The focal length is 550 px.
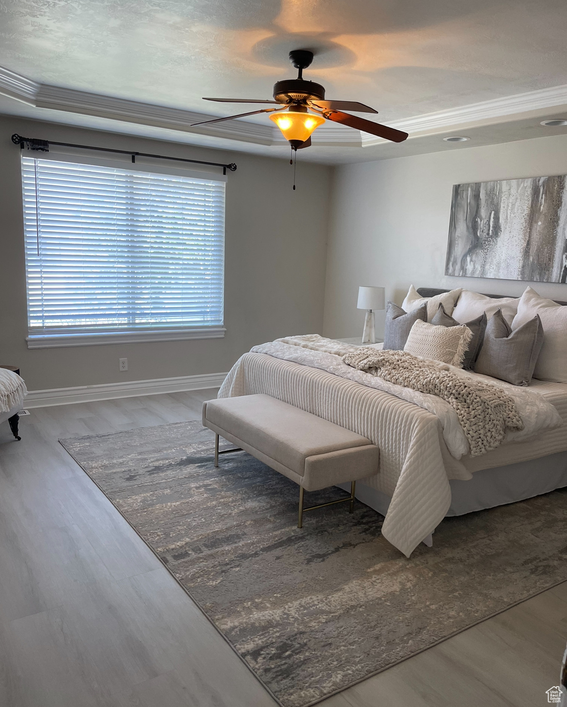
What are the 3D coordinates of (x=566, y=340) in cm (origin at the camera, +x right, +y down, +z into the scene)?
(182, -9, 352)

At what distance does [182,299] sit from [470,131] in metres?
3.00

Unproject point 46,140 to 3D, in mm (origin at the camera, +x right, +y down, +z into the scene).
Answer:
(-1942, -1739, 4469)

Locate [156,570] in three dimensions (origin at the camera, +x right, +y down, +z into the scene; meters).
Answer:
(-0.57, 0.98, 2.45)

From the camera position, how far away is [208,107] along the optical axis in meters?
4.33

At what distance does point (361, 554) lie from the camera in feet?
8.64

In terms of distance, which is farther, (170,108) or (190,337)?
(190,337)

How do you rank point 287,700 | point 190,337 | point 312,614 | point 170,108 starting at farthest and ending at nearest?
point 190,337
point 170,108
point 312,614
point 287,700

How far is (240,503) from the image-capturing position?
10.2 ft

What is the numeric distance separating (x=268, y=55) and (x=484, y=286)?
2.63 metres

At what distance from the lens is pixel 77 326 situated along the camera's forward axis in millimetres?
4902

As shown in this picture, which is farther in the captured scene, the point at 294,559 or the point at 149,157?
the point at 149,157

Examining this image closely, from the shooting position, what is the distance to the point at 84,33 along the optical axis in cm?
289

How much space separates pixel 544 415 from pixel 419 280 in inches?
96.0

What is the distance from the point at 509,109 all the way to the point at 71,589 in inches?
153

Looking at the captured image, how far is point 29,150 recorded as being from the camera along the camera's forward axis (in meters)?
4.42

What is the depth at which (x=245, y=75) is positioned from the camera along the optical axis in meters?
3.51

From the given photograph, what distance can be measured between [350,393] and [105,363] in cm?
282

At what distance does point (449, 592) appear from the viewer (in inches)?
93.4

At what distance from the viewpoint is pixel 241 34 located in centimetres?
283

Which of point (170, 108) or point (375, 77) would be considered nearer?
point (375, 77)

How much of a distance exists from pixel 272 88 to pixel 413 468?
9.21ft

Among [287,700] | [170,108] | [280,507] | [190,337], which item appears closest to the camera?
[287,700]
